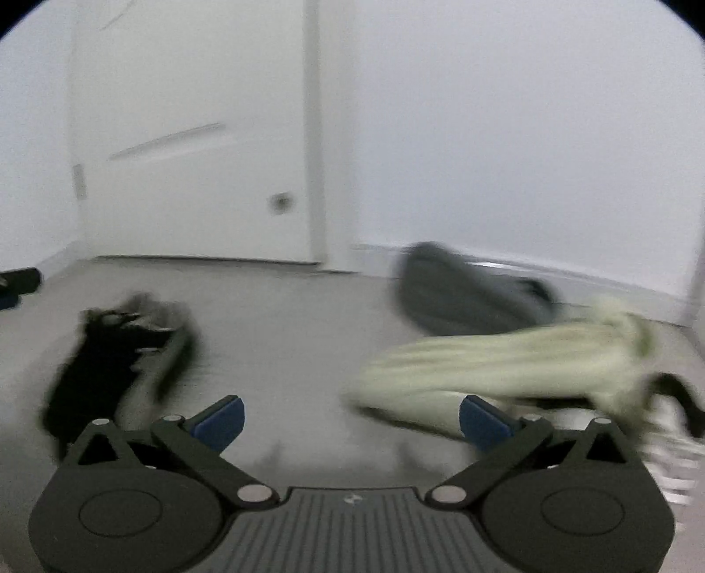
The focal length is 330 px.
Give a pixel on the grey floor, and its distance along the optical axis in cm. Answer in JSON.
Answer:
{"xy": [287, 331], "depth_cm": 36.2}

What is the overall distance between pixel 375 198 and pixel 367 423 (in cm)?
42.7

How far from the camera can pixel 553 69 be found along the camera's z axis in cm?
41.0

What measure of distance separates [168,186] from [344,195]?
42.6 cm

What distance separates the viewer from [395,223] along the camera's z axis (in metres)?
0.573

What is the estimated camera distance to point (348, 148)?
530mm

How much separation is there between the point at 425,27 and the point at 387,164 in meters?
0.272

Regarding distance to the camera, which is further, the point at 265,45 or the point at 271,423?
the point at 265,45

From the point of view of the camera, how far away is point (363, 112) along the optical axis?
19.93 inches

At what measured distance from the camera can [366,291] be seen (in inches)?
18.63

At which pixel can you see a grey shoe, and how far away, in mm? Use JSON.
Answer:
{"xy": [463, 295], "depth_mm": 398}

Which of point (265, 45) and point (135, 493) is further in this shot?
point (265, 45)

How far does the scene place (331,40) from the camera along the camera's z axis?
1.499 ft

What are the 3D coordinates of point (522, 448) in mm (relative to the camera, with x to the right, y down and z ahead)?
(39, 35, 70)

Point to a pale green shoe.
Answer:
(507, 366)

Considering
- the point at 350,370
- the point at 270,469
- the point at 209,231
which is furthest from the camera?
the point at 209,231

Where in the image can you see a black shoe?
[119,353]

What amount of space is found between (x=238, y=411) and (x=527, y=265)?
0.543 metres

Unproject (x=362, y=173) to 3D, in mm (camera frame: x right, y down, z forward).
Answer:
(1, -223, 550)

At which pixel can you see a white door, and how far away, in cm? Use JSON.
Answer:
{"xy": [198, 176], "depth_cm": 61.5}

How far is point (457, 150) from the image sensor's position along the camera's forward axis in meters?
0.506

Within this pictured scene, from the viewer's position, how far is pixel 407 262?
0.465 meters
